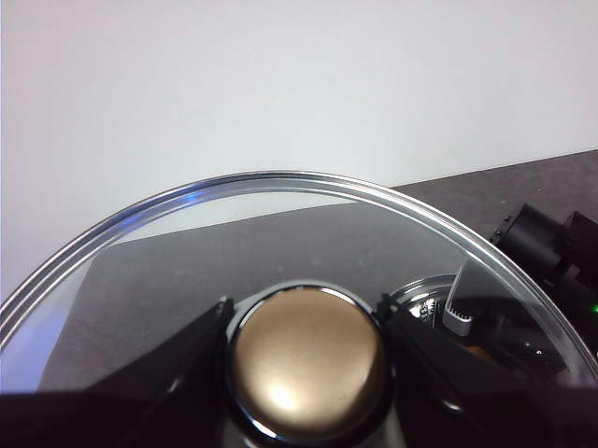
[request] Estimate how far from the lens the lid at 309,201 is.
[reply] From the lens, the lid at 309,201 is about 91.2 cm away.
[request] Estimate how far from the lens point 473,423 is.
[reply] From the lens, point 473,423 is about 7.3 cm away.
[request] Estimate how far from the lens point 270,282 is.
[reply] From the lens, point 270,282 is about 72.7 cm away.
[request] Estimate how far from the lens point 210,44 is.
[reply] From the lens, point 210,44 is about 70.7 cm away.
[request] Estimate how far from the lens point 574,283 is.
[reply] From the lens, point 574,283 is about 30.1 cm away.
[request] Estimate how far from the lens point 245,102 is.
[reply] From the lens, point 245,102 is about 76.7 cm away.
